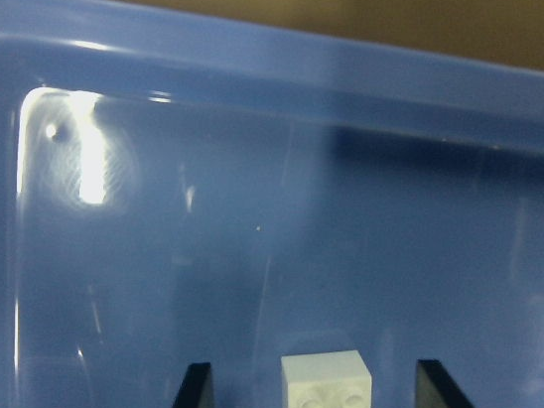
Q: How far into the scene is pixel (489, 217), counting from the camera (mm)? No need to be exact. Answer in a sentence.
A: I'd say 186 millimeters.
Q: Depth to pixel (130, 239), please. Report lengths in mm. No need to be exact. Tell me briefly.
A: Somewhere near 169 millimeters.
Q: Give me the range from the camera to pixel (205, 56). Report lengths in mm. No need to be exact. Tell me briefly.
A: Somewhere near 131 millimeters.
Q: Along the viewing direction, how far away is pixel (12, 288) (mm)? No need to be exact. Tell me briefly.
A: Estimated at 167 millimeters.
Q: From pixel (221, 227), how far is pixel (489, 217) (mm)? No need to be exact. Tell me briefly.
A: roughly 108 millimeters
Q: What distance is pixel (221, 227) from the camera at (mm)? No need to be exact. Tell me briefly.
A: Maybe 173 millimeters.
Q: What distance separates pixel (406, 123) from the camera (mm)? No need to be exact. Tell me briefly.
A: Approximately 167 millimeters.
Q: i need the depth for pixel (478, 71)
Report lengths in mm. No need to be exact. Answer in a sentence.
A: It's 140 millimeters away.
